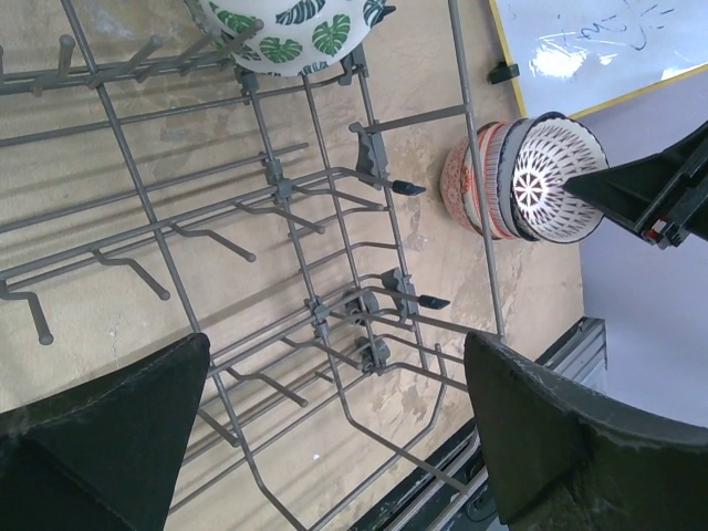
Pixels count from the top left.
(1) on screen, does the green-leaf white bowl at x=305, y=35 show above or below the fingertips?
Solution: above
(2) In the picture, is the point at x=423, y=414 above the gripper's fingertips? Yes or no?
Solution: no
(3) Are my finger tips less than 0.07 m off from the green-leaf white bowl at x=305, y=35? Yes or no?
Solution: no
